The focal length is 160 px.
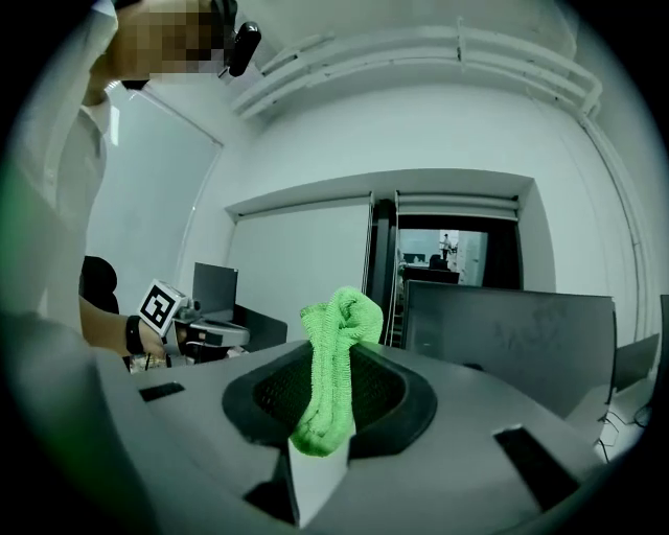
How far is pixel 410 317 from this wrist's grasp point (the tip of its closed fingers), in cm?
10.2

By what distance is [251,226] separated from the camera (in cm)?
127.2

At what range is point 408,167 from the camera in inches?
25.56

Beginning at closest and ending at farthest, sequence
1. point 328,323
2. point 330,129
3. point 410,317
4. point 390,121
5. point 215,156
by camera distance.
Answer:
point 328,323 → point 410,317 → point 390,121 → point 330,129 → point 215,156

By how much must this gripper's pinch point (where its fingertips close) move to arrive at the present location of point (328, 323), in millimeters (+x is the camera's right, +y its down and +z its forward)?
(3, -14, -9)

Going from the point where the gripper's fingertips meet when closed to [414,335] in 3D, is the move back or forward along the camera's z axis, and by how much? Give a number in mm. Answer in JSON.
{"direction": "forward", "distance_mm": 43}

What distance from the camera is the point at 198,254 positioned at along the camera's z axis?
1115 millimetres

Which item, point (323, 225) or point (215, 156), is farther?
point (215, 156)

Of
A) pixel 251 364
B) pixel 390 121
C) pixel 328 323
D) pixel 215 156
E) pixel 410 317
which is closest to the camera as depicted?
pixel 251 364

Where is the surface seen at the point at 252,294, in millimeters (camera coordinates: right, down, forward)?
(-619, 239, 1103)

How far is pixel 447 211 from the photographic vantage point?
73.3cm

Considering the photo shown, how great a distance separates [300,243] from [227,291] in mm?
515

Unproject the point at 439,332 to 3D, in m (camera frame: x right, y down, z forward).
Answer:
(0.113, 0.076, 0.144)

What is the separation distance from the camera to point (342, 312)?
0.330ft

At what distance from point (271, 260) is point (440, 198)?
1138mm

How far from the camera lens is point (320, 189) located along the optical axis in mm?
924

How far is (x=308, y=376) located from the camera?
3.57 inches

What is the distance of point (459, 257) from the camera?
33.42 inches

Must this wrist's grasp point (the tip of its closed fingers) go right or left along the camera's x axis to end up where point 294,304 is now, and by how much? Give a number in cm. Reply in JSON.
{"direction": "left", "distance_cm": 24.2}

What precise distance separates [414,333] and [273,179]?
125.9cm

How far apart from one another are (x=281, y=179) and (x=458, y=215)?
1133mm

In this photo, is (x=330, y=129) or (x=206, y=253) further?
(x=206, y=253)

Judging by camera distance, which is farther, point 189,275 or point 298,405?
point 189,275

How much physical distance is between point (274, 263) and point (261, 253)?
0.173 meters

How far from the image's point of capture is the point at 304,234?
1011 mm

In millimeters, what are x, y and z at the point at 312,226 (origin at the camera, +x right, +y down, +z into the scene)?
(-146, -234, 1001)

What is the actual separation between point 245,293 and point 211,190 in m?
0.991
